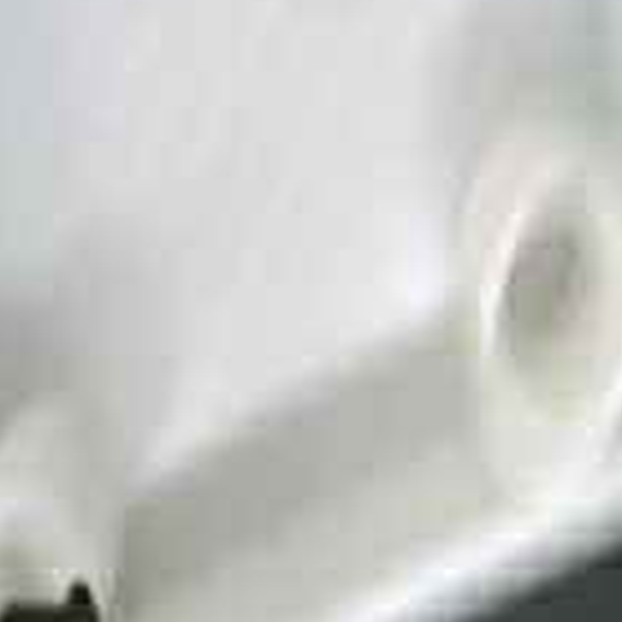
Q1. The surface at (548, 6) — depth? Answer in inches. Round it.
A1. 6 inches

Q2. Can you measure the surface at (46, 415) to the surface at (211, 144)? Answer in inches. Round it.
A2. 2 inches

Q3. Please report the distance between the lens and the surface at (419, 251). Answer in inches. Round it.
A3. 6 inches

